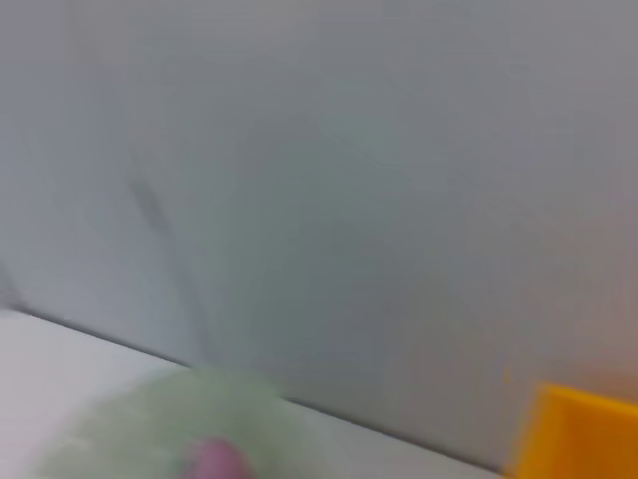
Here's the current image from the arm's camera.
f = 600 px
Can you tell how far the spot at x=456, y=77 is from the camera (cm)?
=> 33.3 cm
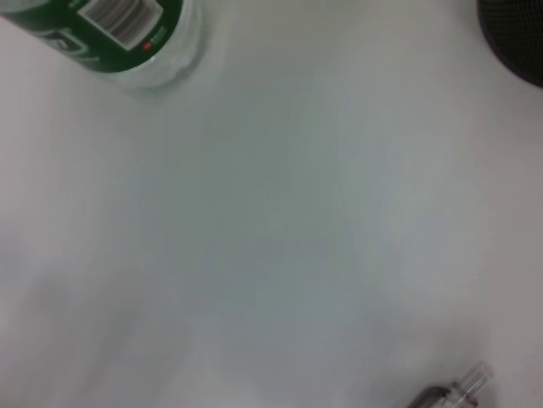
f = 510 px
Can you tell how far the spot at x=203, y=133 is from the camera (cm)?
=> 23.1 cm
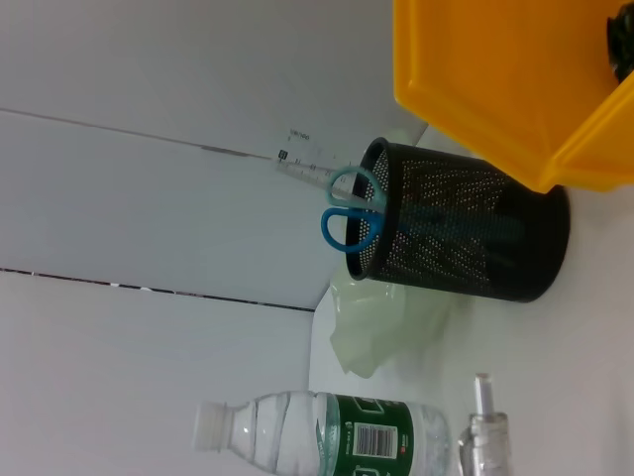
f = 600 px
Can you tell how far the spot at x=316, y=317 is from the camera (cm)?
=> 97.6 cm
